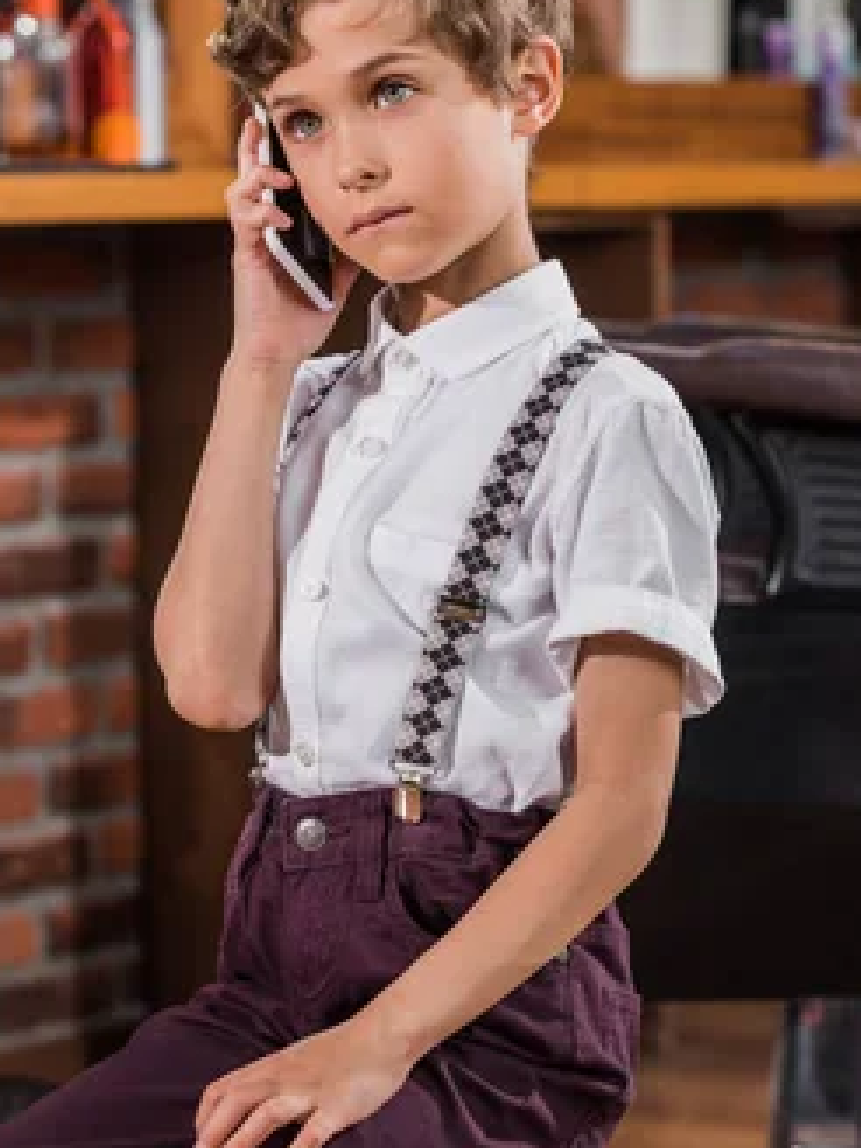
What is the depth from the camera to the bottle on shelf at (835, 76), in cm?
665.1
